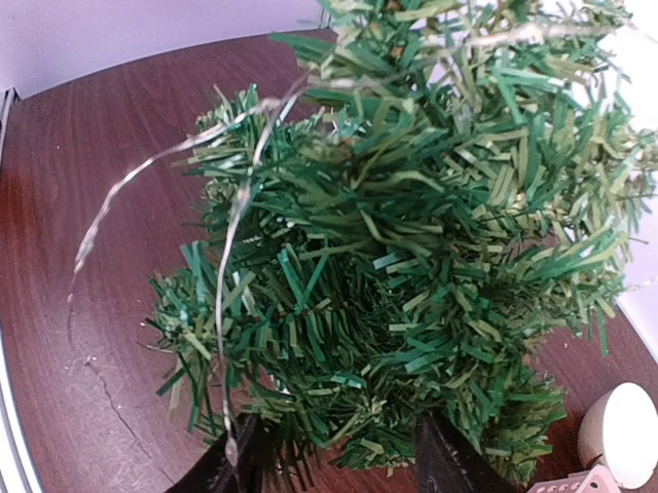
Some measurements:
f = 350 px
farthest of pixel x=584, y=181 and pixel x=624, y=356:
pixel x=624, y=356
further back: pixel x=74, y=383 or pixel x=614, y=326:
pixel x=614, y=326
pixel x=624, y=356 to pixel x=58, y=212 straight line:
29.9 in
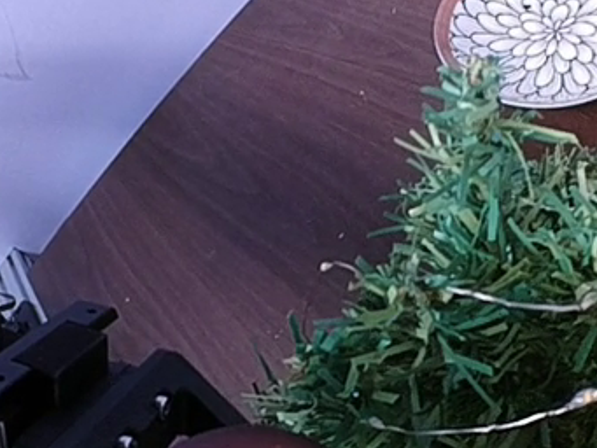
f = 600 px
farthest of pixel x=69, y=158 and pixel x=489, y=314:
pixel x=69, y=158
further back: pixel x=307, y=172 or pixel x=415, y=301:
pixel x=307, y=172
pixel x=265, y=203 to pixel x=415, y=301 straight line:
17.7 in
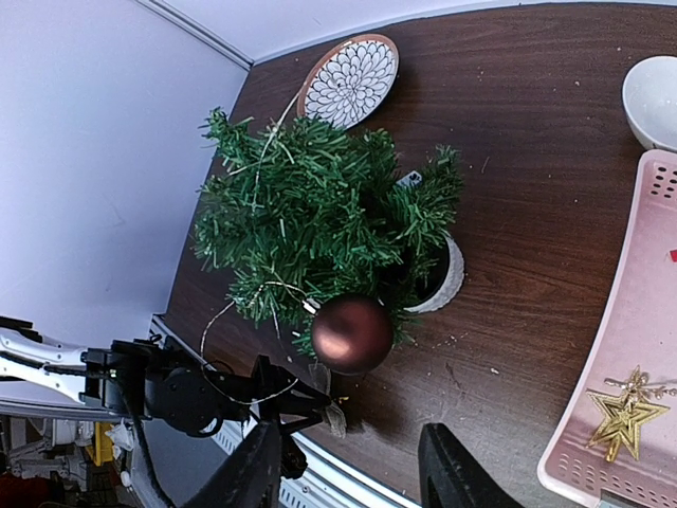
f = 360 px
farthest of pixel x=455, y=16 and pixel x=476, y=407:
pixel x=455, y=16
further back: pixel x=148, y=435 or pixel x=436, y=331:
pixel x=148, y=435
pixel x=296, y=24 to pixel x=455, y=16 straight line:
14.6 in
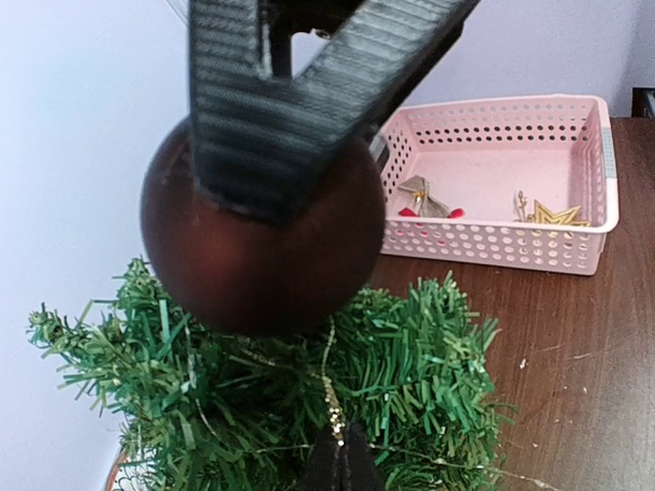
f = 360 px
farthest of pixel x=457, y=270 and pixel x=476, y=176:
pixel x=476, y=176
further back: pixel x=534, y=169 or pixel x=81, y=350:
pixel x=534, y=169
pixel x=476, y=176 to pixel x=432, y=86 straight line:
8.0 in
